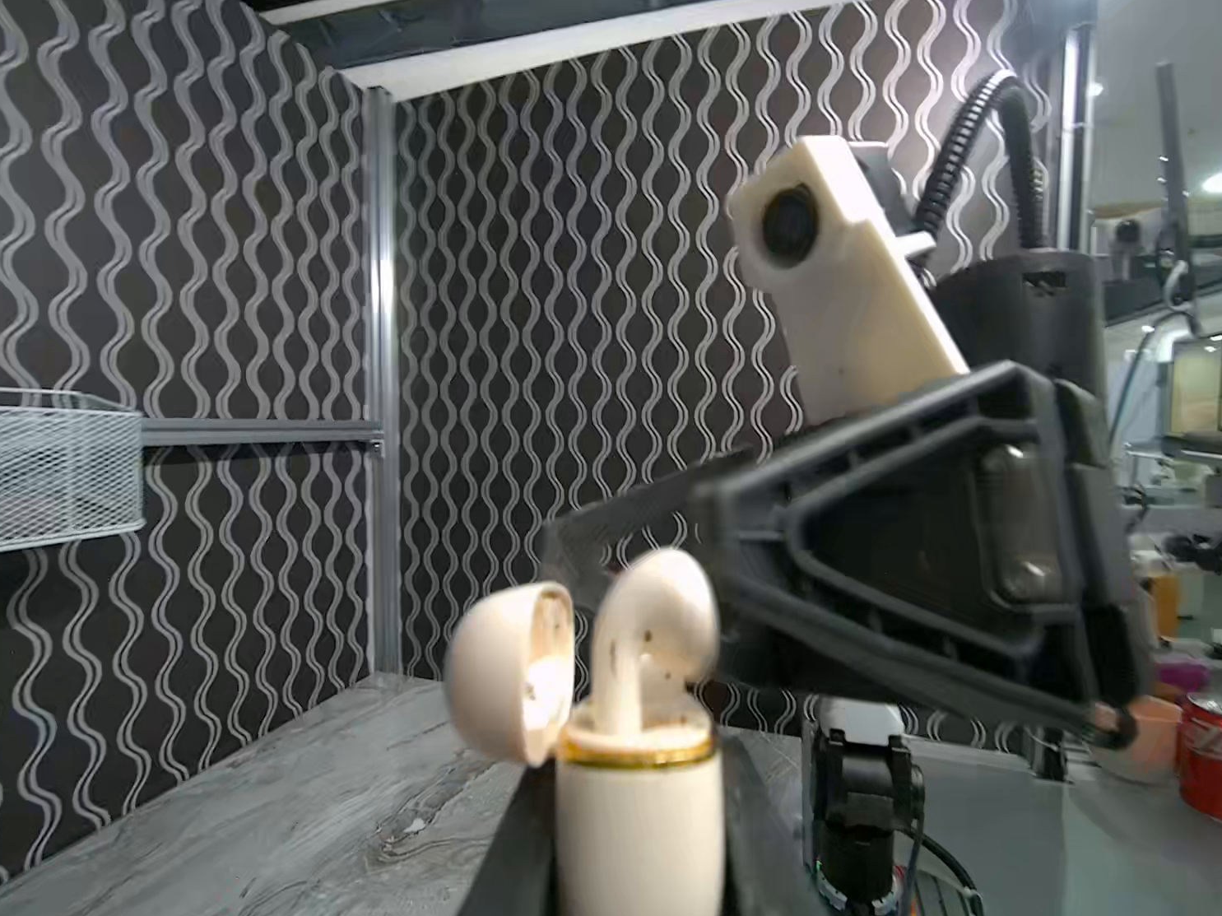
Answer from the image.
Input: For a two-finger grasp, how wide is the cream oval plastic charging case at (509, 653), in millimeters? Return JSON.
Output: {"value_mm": 18}
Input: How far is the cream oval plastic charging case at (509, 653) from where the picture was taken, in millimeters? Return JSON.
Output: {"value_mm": 72}
